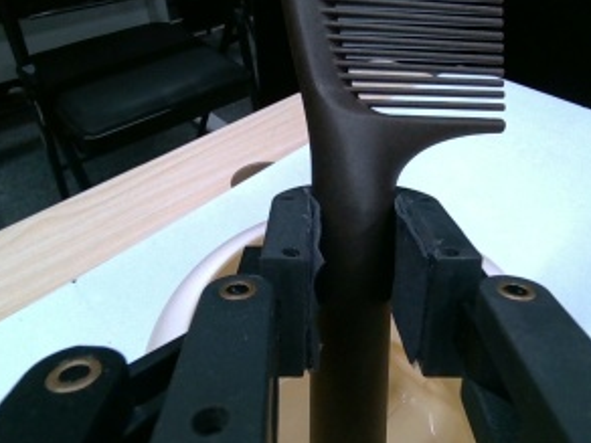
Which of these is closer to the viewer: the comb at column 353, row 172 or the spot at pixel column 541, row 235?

The comb at column 353, row 172

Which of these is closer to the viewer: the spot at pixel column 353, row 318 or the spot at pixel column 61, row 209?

The spot at pixel column 353, row 318

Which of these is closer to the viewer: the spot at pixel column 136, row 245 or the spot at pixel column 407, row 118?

The spot at pixel column 407, row 118

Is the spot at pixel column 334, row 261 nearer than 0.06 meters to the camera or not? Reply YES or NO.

NO

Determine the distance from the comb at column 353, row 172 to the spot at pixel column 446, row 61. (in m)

~0.035 meters

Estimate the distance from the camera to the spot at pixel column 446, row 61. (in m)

~0.101 meters

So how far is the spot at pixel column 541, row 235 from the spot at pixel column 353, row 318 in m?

~0.210 meters

